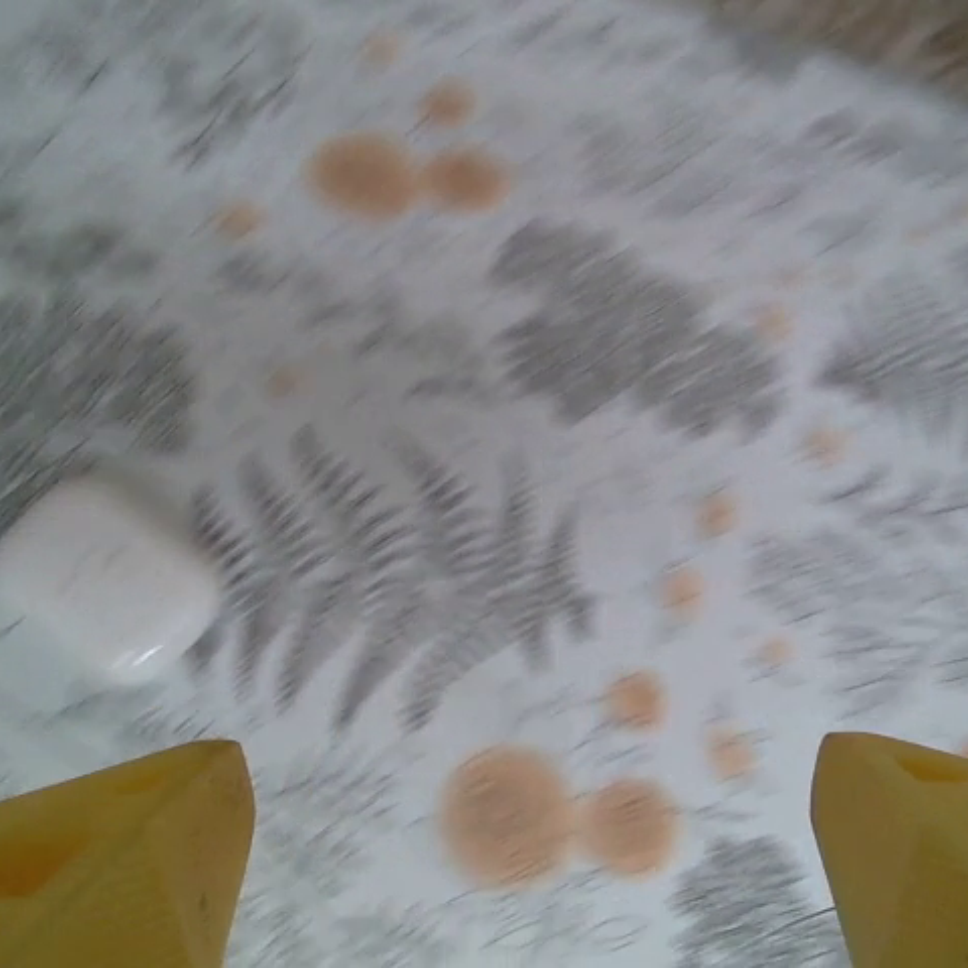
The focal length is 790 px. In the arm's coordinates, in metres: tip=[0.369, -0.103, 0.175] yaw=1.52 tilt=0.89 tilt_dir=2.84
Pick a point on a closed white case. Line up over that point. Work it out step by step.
Closed white case: pixel (109, 575)
Going straight down, the gripper lands at: (374, 799)
Error right in the picture ≈ -0.079 m
Error up in the picture ≈ 0.057 m
Picture right, in the arm's axes = (cos(yaw), sin(yaw)) = (cos(1.52), sin(1.52)) = (0.051, 0.999)
Picture up, in the arm's axes = (-sin(yaw), cos(yaw)) = (-0.999, 0.051)
Move = error right · picture right + error up · picture up = -0.079 · (0.051, 0.999) + 0.057 · (-0.999, 0.051) = (-0.061, -0.076) m
New position = tip + move = (0.369, -0.103) + (-0.061, -0.076) = (0.308, -0.179) m
Length of the move = √((-0.061)² + (-0.076)²) = 0.097 m
Lined up before the move (within 0.02 m)? 0.097 ≥ 0.02, so no
